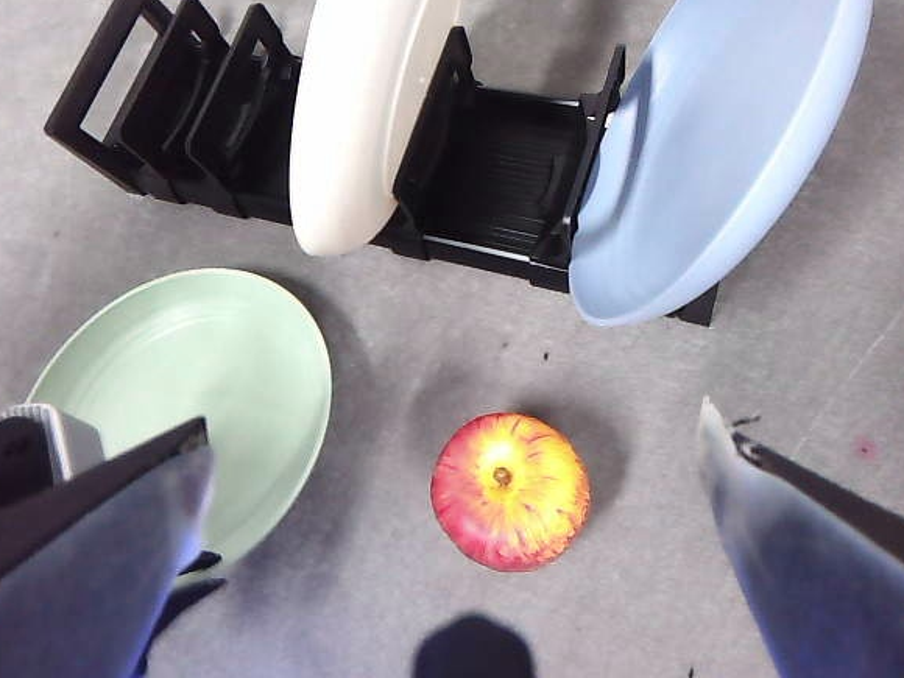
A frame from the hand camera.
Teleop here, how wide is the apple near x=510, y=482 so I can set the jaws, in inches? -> 2.7 in.
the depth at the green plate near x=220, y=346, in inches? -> 17.3 in.
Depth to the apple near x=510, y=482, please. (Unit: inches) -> 12.3 in.
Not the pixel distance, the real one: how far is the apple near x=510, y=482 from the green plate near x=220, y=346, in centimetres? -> 22.0 cm.
